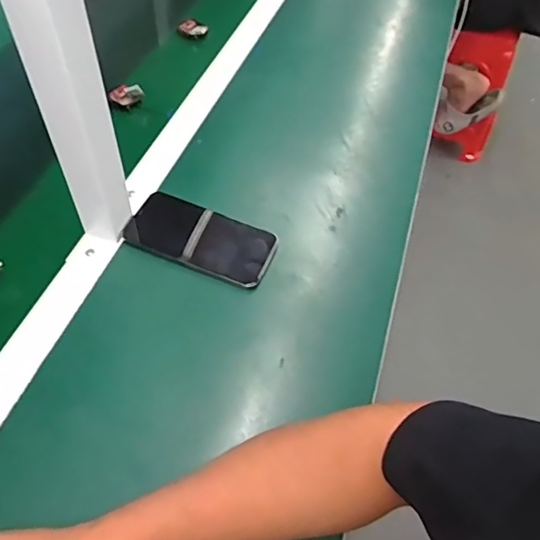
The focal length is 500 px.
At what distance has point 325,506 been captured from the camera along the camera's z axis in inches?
13.62

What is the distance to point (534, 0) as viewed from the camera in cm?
125.9

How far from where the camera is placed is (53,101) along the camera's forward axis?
401 millimetres

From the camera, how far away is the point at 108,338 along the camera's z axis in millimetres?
468

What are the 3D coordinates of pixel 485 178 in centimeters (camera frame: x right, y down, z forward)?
(68.9, -29.3, 159.6)

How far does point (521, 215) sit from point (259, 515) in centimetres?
152.2

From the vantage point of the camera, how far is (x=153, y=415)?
44.0cm

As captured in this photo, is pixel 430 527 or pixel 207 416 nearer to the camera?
pixel 430 527

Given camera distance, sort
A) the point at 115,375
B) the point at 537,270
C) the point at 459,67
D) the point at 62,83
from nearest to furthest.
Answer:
the point at 62,83, the point at 115,375, the point at 459,67, the point at 537,270

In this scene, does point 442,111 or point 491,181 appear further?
point 491,181

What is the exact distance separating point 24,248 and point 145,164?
0.174 meters

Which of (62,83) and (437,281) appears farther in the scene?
(437,281)

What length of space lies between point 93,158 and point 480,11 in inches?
49.51

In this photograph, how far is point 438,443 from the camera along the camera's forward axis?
332 mm

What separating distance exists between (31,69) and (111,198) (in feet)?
0.444

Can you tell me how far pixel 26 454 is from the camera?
400mm

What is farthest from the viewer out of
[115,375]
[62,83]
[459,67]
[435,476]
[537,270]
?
[537,270]

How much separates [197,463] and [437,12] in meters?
0.817

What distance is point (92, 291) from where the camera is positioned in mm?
499

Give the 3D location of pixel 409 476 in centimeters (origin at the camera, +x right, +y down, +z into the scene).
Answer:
(9.4, 13.9, 33.5)

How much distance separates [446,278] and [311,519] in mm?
1256

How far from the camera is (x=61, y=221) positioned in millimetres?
532

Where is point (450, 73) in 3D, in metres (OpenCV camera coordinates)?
(0.504, -0.547, 1.388)
